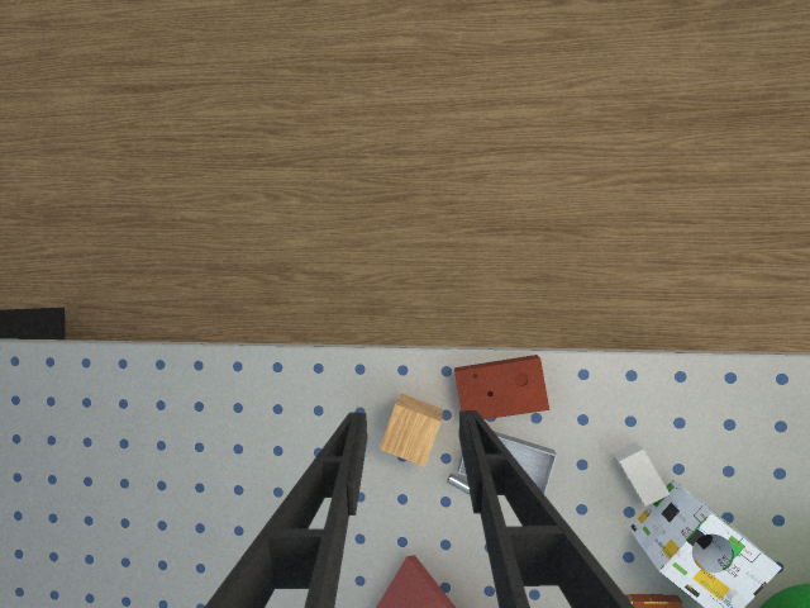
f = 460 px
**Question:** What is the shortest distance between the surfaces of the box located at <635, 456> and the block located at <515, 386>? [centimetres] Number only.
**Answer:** 8

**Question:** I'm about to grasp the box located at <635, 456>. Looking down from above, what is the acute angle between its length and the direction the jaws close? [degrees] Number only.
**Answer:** 61

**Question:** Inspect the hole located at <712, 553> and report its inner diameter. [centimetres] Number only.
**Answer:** 3

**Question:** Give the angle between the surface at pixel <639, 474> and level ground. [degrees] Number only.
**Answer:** 0

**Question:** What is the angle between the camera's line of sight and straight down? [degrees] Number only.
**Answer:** 7

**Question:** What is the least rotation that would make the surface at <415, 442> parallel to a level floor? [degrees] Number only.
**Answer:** 0

